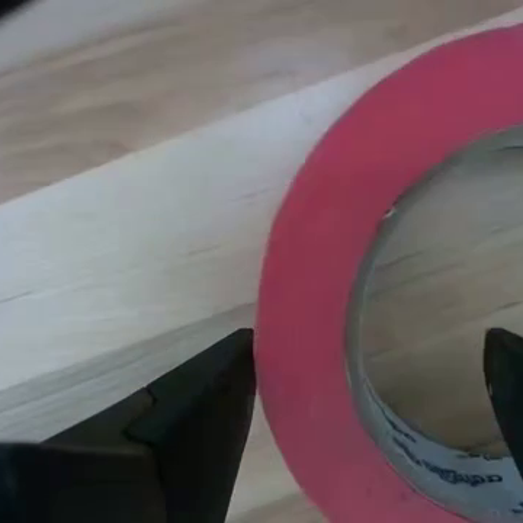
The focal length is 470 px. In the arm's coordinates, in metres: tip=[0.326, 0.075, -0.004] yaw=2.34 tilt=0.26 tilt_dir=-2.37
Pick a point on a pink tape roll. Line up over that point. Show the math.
Pink tape roll: at (501, 189)
Where the gripper would land: (371, 339)
Offset right in the picture ≈ 0.031 m
Offset up in the picture ≈ 0.037 m
Picture right, in the arm's axes = (cos(yaw), sin(yaw)) = (cos(2.34), sin(2.34)) = (-0.696, 0.718)
Picture up, in the arm's axes = (-sin(yaw), cos(yaw)) = (-0.718, -0.696)
Move = offset right × picture right + offset up × picture up = 0.031 × (-0.696, 0.718) + 0.037 × (-0.718, -0.696) = (-0.048, -0.003) m
Target = tip + move = (0.326, 0.075) + (-0.048, -0.003) = (0.278, 0.072) m
Length of the move = √((-0.048)² + (-0.003)²) = 0.048 m
Already lined up (within 0.02 m)? 0.048 ≥ 0.02, so no
